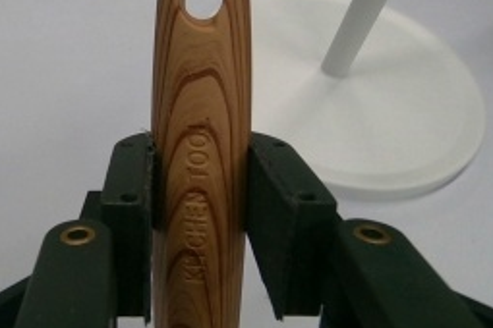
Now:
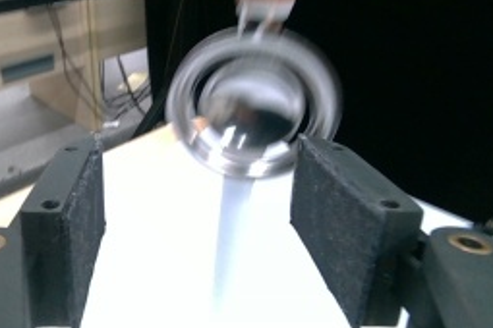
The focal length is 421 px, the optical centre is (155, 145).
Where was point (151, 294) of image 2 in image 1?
[264, 18]
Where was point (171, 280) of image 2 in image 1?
[287, 10]
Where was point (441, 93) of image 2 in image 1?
out of view
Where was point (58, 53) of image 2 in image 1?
out of view
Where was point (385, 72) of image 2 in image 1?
out of view
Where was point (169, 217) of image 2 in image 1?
out of view
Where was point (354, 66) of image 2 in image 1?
out of view
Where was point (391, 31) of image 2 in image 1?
out of view
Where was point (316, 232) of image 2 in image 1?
on the gripper
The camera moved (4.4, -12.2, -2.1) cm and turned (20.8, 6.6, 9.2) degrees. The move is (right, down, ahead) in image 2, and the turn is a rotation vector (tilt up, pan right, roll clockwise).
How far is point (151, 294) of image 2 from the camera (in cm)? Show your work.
Match in image 1: (264, 18)
Lens distortion: small
Corrected for the turn = (264, 18) rotated by (-20.8, -6.6, -9.2) degrees = (201, 164)
Disparity in y = 164 - 294 = -130 px
Pixels from centre = 164 - 145 = 19 px
Depth = (focal length * move down - pixels from centre * move ahead) / disparity = (421 * (-12.2) - 19 * (-2.1)) / (-130) = (-5136.2 - (-39.9)) / (-130) = -5096.3 / (-130) = 39.2 cm
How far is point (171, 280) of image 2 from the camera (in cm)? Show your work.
Match in image 1: (287, 10)
Lens distortion: small
Corrected for the turn = (287, 10) rotated by (-20.8, -6.6, -9.2) degrees = (220, 154)
Disparity in y = 154 - 280 = -126 px
Pixels from centre = 154 - 145 = 9 px
Depth = (focal length * move down - pixels from centre * move ahead) / disparity = (421 * (-12.2) - 9 * (-2.1)) / (-126) = (-5136.2 - (-18.9)) / (-126) = -5117.3 / (-126) = 40.6 cm
